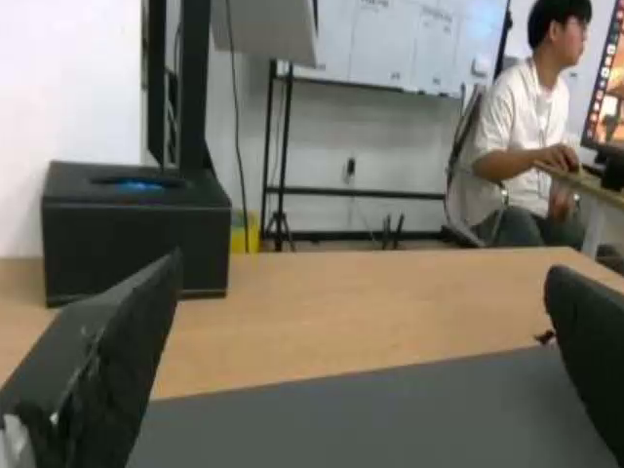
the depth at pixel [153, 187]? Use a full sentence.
The distance from the camera to pixel [153, 187] is 59 cm.
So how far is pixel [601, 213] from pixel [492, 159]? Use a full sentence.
The Euclidean distance from pixel [601, 213] to pixel [492, 159] measures 52 cm.
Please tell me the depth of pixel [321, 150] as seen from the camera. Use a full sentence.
The image puts pixel [321, 150] at a depth of 319 cm.
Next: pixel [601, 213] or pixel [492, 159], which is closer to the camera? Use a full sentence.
From the camera's viewpoint, the closer of pixel [601, 213] and pixel [492, 159] is pixel [601, 213].
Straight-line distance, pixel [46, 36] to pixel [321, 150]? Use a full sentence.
Taking depth into account, pixel [46, 36] and pixel [321, 150] are 265 cm apart.
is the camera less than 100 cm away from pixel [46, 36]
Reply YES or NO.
YES
